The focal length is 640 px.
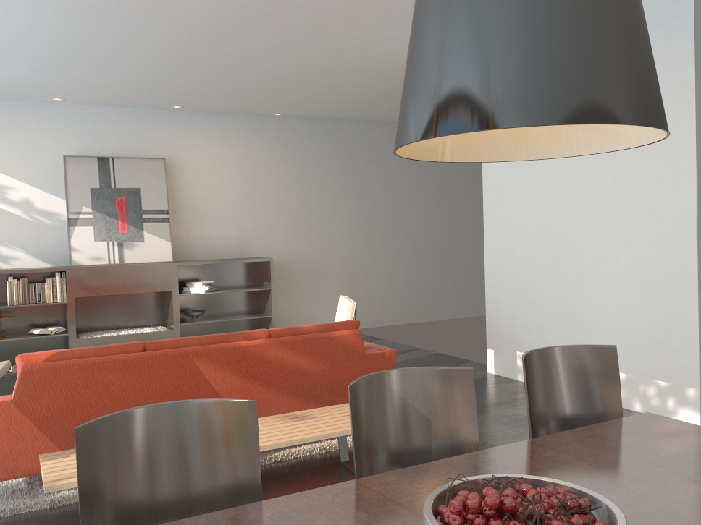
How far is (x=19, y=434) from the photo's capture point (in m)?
3.35

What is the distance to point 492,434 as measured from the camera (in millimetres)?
4507

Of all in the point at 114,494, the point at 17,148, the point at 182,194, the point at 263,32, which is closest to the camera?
the point at 114,494

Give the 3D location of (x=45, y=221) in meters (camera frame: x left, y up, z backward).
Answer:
(3.68, 0.49, -7.71)

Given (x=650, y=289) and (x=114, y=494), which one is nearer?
(x=114, y=494)

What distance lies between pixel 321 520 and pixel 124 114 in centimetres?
751

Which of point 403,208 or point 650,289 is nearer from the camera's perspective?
point 650,289

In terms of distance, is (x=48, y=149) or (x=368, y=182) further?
(x=368, y=182)

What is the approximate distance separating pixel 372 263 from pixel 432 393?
303 inches

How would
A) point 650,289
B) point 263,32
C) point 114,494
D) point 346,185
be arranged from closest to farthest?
point 114,494 → point 650,289 → point 263,32 → point 346,185

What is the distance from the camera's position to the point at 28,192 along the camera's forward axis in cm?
761

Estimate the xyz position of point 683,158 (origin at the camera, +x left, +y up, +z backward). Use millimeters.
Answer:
(-2340, 736, -4535)

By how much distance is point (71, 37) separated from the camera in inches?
208

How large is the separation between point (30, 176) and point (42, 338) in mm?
1939

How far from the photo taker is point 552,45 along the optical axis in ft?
3.72

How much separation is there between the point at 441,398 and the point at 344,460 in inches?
79.5

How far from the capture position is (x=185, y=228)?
27.9 ft

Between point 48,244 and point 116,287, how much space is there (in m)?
1.08

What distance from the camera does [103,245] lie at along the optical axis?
7713mm

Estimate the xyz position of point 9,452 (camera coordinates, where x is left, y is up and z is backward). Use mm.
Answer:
(1781, -993, -3348)

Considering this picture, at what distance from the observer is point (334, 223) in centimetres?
955

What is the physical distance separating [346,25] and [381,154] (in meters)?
4.70

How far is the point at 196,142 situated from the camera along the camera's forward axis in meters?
8.55
